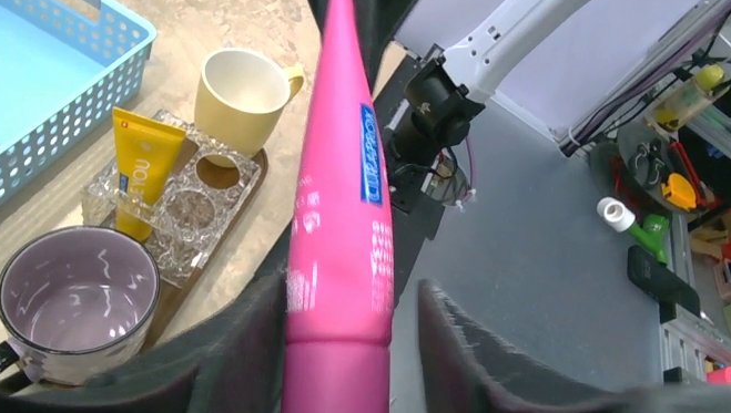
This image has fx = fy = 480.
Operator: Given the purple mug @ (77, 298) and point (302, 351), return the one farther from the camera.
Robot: purple mug @ (77, 298)
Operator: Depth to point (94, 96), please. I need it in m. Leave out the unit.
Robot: 0.448
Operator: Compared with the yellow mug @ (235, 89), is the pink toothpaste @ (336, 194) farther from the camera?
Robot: No.
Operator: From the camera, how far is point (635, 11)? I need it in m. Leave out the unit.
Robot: 0.705
